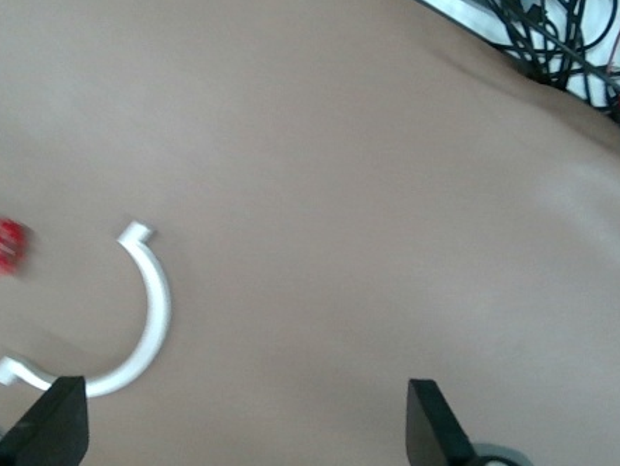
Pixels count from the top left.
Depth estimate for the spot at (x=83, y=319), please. approximately 51.8 cm
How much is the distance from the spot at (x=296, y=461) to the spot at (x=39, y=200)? approximately 35.6 cm
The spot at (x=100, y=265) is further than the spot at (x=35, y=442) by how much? approximately 39.9 cm
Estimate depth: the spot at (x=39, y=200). approximately 51.0 cm
